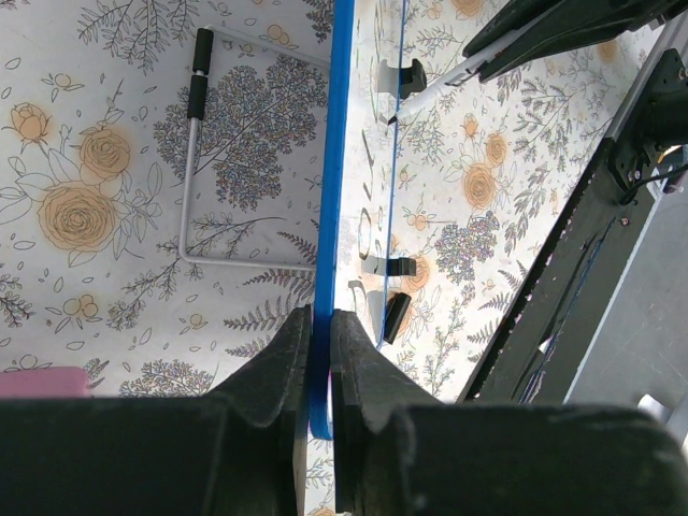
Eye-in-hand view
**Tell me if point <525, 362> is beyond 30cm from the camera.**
yes

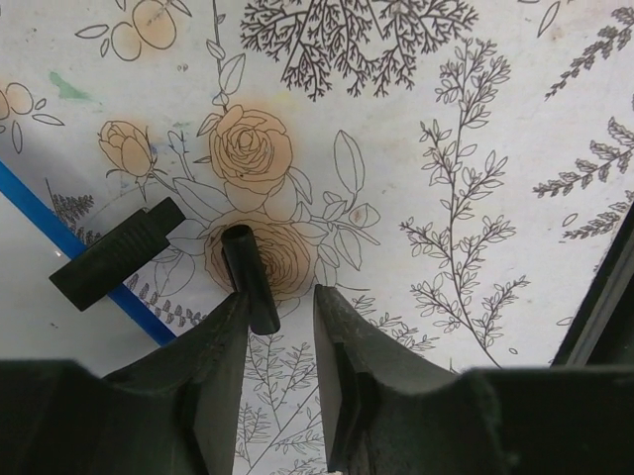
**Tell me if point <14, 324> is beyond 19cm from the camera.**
no

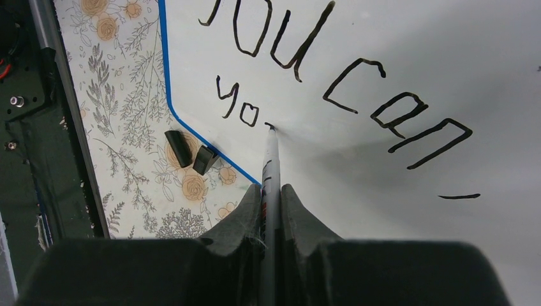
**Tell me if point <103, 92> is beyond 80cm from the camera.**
no

